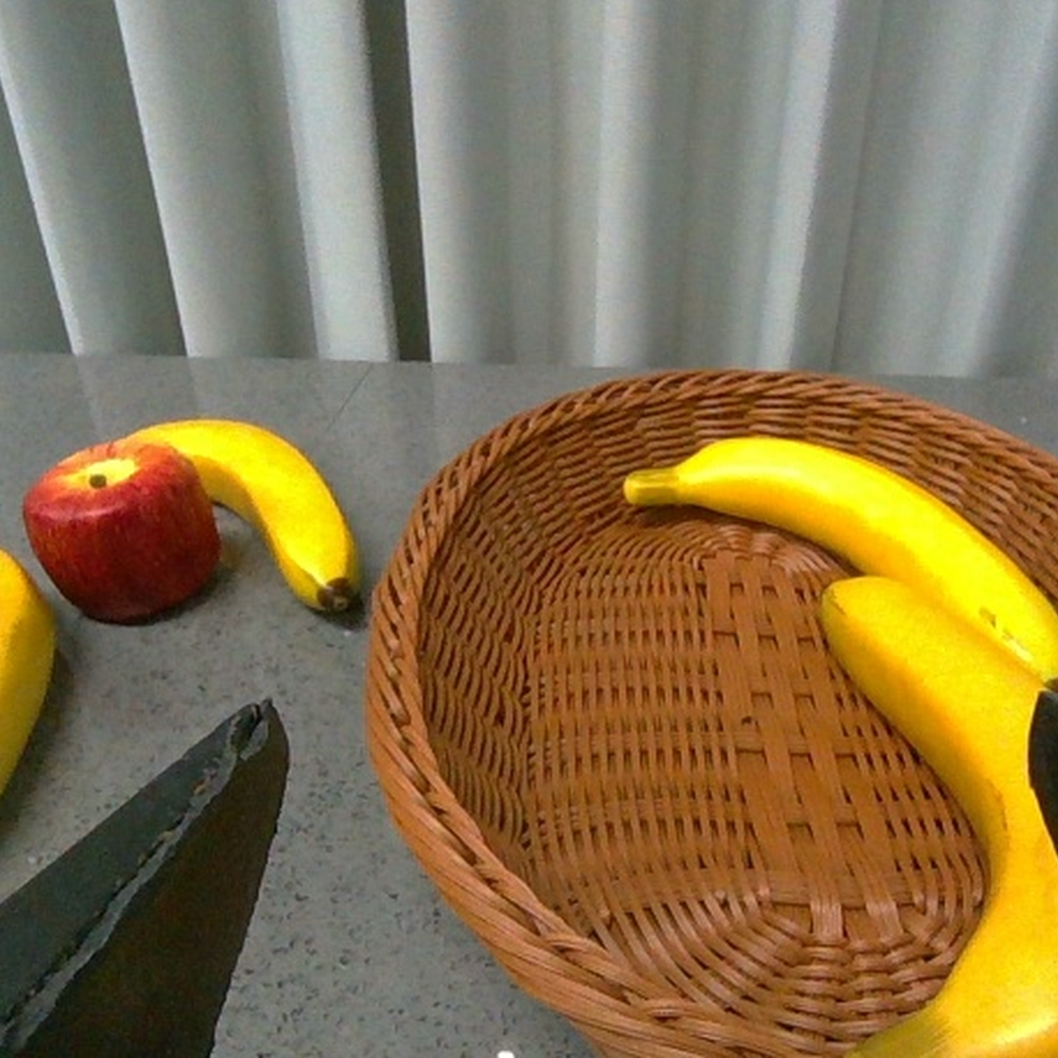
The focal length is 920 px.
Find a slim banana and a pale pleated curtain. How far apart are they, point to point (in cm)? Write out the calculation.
Slim banana: pixel (858, 516), depth ≈ 36.4 cm
Pale pleated curtain: pixel (627, 158), depth ≈ 56.9 cm
Gap across the image ≈ 23.4 cm
Depth gap = 56.9 − 36.4 = 20.5 cm
Straight-line distance = √(gap across the image² + depth gap²) = √(23.4² + 20.5²) = 31.1 cm
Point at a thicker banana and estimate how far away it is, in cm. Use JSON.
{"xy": [959, 738], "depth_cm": 25.4}
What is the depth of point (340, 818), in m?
0.285
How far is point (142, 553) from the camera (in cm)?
35.5
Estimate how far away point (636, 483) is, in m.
0.396
